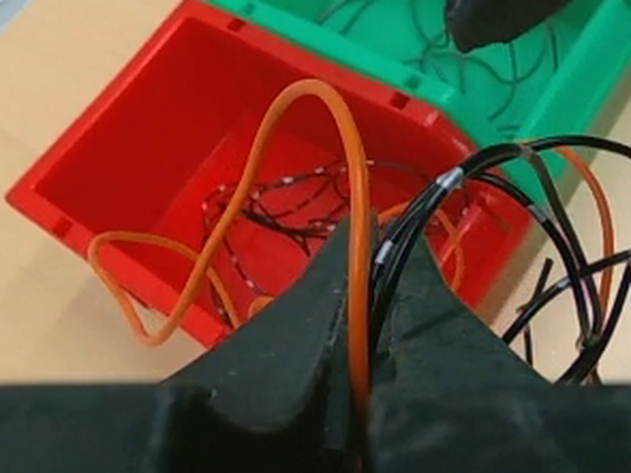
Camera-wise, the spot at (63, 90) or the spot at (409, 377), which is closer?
the spot at (409, 377)

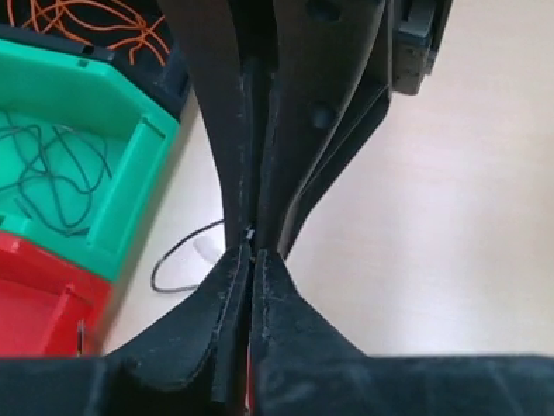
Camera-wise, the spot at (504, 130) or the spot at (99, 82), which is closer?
the spot at (99, 82)

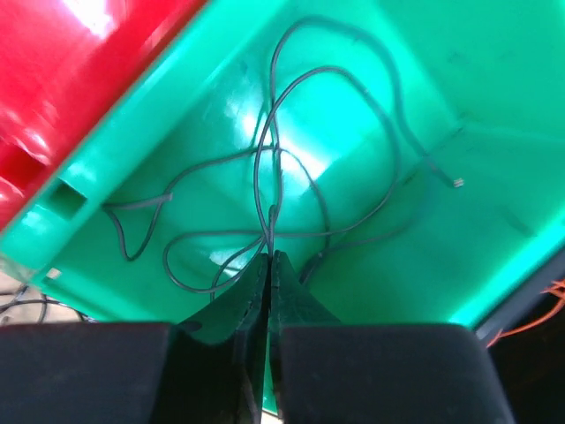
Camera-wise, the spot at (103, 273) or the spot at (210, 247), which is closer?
the spot at (103, 273)

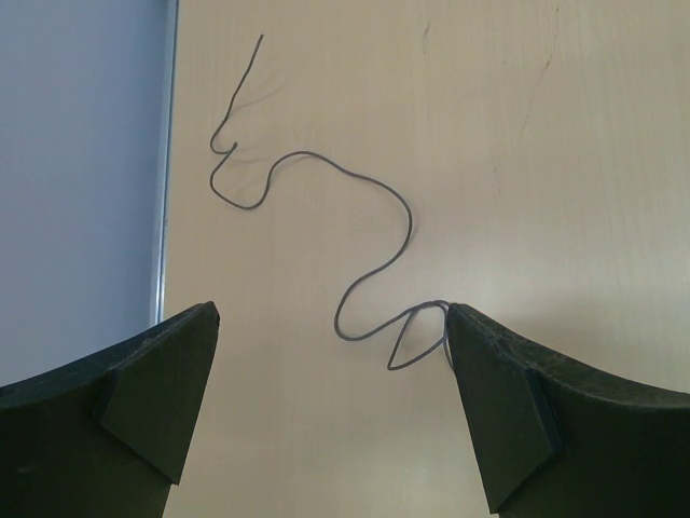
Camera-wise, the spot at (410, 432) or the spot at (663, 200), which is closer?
the spot at (663, 200)

